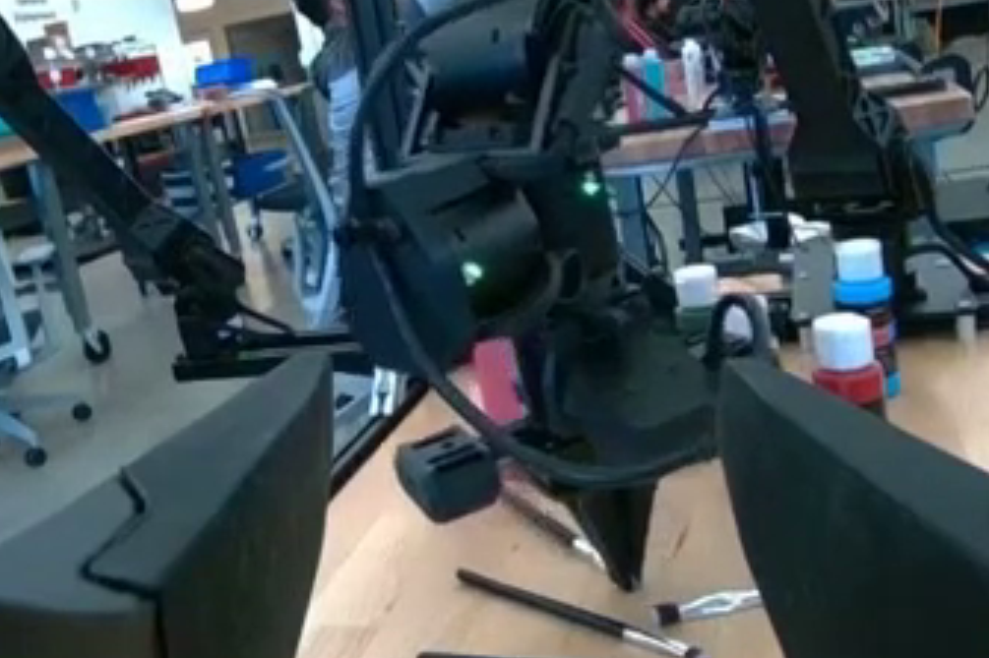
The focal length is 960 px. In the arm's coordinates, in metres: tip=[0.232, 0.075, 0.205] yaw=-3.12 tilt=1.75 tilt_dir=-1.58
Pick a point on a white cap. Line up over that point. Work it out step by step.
White cap: pixel (842, 331)
Spot straight below the gripper: below the image
Gap right in the image ≈ 0.161 m
Gap up in the image ≈ 0.351 m
Image right, in the arm's axes = (cos(yaw), sin(yaw)) = (cos(-3.12), sin(-3.12)) = (-1.000, -0.022)
Image up, in the arm's axes = (-sin(yaw), cos(yaw)) = (0.022, -1.000)
Move = gap right × image right + gap up × image up = 0.161 × (-1.000, -0.022) + 0.351 × (0.022, -1.000) = (-0.153, -0.355) m
New position = tip + move = (0.232, 0.075) + (-0.153, -0.355) = (0.079, -0.280) m
Distance to move = √((-0.153)² + (-0.355)²) = 0.387 m
Already lined up (within 0.02 m)? 0.387 ≥ 0.02, so no
